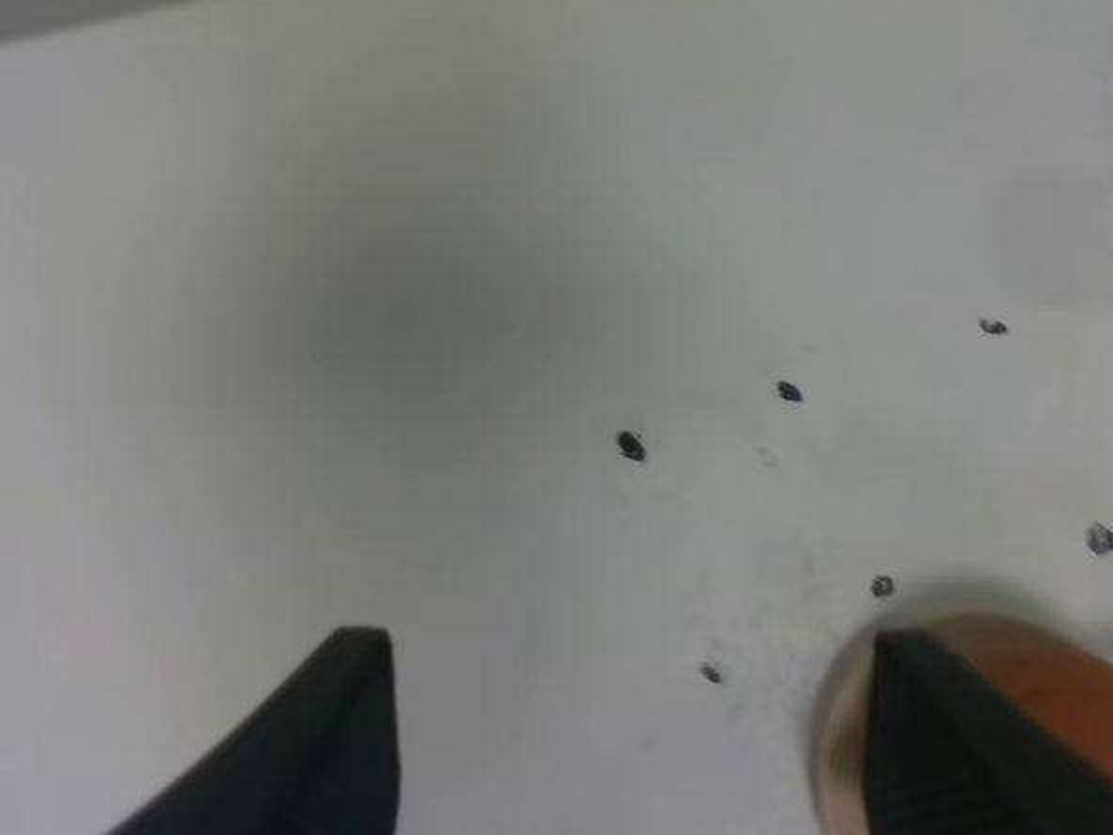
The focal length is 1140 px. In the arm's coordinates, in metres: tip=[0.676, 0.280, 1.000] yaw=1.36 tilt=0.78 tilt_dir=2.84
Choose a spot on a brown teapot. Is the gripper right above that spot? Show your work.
Brown teapot: at (1110, 723)
Spot straight below the gripper: (556, 774)
Gap right in the picture ≈ 0.153 m
Gap up in the picture ≈ 0.010 m
Picture right, in the arm's axes = (cos(yaw), sin(yaw)) = (cos(1.36), sin(1.36)) = (0.209, 0.978)
Picture up, in the arm's axes = (-sin(yaw), cos(yaw)) = (-0.978, 0.209)
Move = gap right × picture right + gap up × picture up = 0.153 × (0.209, 0.978) + 0.010 × (-0.978, 0.209) = (0.022, 0.152) m
Goal = tip + move = (0.676, 0.280) + (0.022, 0.152) = (0.698, 0.432) m
Length of the move = √(0.022² + 0.152²) = 0.154 m
Lined up (within 0.02 m)? 0.154 ≥ 0.02, so no
